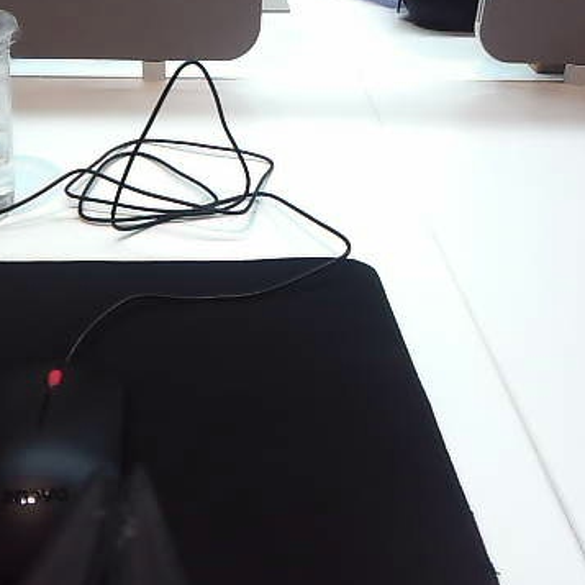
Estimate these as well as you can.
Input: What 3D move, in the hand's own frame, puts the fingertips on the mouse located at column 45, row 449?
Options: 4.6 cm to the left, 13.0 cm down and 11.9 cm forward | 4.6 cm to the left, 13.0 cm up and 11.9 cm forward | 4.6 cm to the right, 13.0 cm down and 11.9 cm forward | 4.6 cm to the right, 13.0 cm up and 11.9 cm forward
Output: 4.6 cm to the left, 13.0 cm down and 11.9 cm forward
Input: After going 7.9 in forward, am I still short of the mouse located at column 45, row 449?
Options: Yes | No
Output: No
